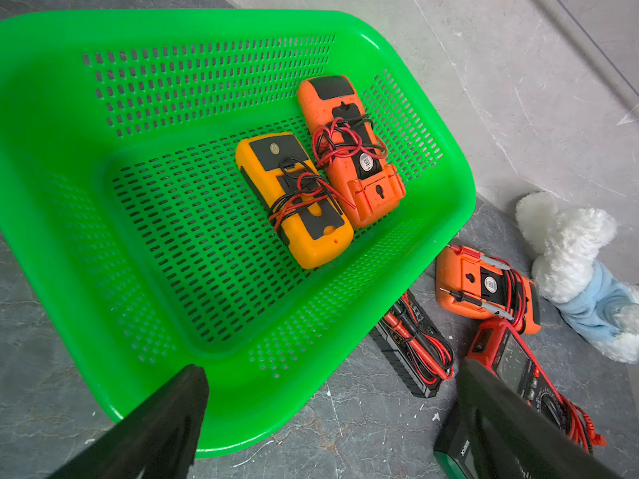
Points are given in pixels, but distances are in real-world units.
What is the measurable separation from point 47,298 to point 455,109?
0.490 meters

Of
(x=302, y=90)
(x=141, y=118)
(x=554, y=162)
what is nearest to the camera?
(x=141, y=118)

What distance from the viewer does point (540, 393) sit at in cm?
31.2

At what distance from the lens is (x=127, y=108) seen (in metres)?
0.222

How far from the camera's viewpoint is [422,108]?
0.319m

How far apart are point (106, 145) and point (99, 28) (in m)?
0.084

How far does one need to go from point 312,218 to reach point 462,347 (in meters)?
0.264

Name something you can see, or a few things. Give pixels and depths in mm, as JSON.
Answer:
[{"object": "green basket", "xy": [73, 166], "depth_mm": 207}, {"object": "orange multimeter", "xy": [350, 149], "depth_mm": 289}, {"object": "yellow multimeter", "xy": [294, 198], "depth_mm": 248}]

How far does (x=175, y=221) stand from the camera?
249 mm

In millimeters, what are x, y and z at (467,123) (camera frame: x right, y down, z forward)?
(241, -177, 419)

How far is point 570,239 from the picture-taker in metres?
0.367

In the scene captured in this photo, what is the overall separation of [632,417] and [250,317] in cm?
70.8

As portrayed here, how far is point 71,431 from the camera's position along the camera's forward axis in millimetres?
186

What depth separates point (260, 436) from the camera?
14.4cm

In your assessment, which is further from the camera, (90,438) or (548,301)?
(548,301)

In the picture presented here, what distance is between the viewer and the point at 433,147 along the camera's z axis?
32.5cm

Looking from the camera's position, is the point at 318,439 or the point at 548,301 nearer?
the point at 318,439

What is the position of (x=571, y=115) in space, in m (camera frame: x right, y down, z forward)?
(0.362, -0.166, 0.360)
